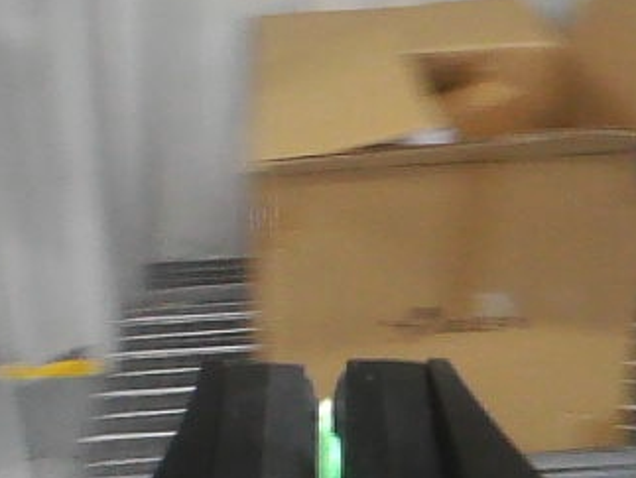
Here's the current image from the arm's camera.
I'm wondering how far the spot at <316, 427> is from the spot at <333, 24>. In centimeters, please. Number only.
147.7
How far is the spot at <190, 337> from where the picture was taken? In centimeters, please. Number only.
157.7
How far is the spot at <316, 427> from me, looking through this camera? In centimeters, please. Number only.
10.2
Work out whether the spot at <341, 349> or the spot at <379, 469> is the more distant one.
spot at <341, 349>
